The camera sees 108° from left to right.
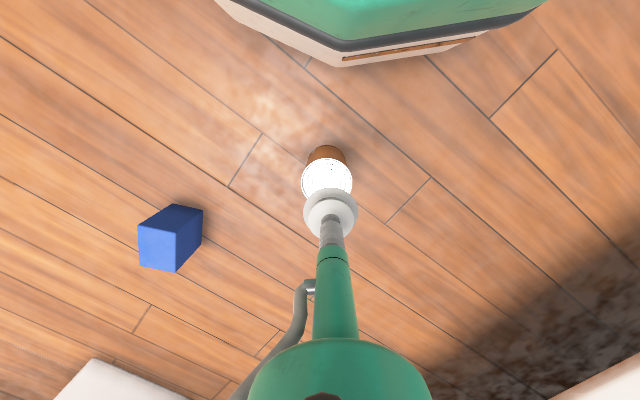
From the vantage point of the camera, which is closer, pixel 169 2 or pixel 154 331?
pixel 169 2

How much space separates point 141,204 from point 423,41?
0.52 metres

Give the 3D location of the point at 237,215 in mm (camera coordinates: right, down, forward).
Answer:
(-158, 30, 447)

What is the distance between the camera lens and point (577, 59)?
1.115 feet

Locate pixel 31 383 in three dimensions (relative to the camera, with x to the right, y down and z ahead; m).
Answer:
(-0.814, 0.518, 0.659)

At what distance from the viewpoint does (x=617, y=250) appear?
0.46 m

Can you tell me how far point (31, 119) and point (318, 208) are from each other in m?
0.55

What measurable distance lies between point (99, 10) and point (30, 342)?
0.81 m

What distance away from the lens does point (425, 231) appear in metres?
0.45

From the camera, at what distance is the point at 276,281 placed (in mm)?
504

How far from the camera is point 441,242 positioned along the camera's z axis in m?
0.46

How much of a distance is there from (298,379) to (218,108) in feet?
1.34

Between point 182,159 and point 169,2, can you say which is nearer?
point 169,2

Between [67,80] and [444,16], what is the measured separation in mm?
529

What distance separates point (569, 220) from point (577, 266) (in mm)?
117

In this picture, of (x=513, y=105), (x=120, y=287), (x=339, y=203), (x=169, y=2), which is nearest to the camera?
(x=339, y=203)

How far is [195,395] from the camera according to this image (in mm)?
661

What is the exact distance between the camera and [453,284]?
495 mm

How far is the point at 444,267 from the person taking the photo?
0.48 m

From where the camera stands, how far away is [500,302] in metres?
0.51

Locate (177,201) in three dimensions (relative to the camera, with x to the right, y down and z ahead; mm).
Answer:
(-268, 3, 439)

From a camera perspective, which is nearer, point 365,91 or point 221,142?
point 365,91

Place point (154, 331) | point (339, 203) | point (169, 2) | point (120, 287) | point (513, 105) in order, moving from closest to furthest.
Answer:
point (339, 203) → point (169, 2) → point (513, 105) → point (120, 287) → point (154, 331)
